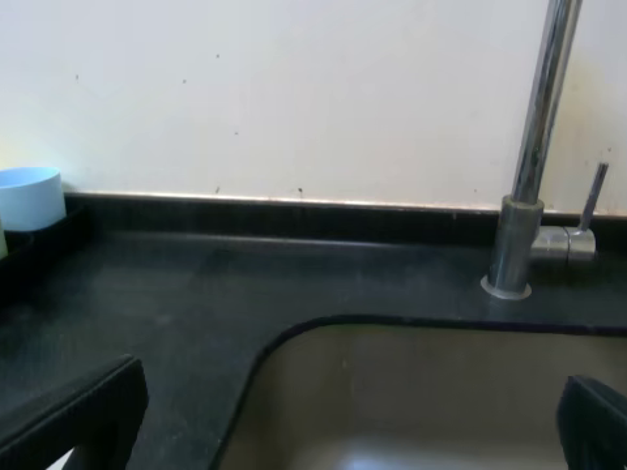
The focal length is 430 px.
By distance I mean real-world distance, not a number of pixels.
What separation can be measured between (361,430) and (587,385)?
1.204 ft

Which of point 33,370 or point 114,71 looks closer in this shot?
point 33,370

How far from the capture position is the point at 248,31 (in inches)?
17.94

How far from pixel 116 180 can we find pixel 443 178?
0.40 meters

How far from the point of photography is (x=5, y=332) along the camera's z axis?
0.39m

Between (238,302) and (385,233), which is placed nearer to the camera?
(238,302)

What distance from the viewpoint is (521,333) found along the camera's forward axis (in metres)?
0.36

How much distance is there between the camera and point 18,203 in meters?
0.48

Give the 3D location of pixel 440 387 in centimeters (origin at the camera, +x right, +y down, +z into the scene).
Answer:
(12.1, 14.5, 39.6)

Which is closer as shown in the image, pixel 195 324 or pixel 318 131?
pixel 195 324

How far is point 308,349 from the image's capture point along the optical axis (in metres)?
0.38

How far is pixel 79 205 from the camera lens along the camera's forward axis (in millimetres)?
544

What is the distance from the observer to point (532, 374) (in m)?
0.38

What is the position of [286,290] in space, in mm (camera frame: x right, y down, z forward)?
(-26, 56, 434)

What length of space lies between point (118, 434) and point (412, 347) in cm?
32.9

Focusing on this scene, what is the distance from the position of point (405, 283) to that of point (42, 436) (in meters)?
0.39

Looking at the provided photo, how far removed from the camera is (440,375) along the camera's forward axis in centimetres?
39.1

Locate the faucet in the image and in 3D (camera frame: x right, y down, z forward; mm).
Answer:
(530, 170), at (193, -58, 363)
